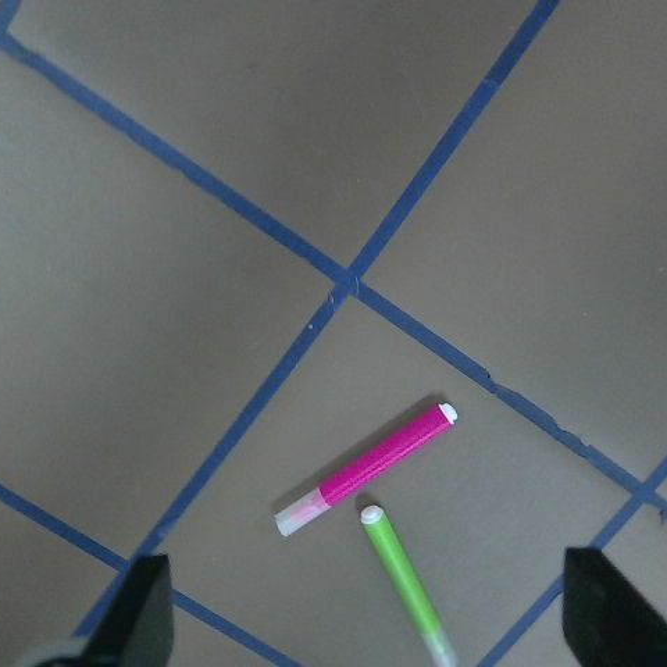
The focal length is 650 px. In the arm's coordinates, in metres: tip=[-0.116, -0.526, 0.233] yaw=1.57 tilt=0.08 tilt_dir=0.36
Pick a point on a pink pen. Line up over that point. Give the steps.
Pink pen: at (438, 420)
Spot straight below the gripper: (327, 364)
Error right in the image: about 0.065 m
Error up in the image: about -0.033 m
Image right, in the arm's axes = (cos(yaw), sin(yaw)) = (cos(1.57), sin(1.57)) = (0.001, 1.000)
Image up, in the arm's axes = (-sin(yaw), cos(yaw)) = (-1.000, 0.001)
Move = error right * image right + error up * image up = 0.065 * (0.001, 1.000) + (-0.033) * (-1.000, 0.001) = (0.033, 0.065) m
New position = tip + move = (-0.116, -0.526) + (0.033, 0.065) = (-0.083, -0.461) m
Distance to move = sqrt(0.033^2 + 0.065^2) = 0.073 m
Lined up before moving (within 0.02 m)? 0.073 >= 0.02, so no
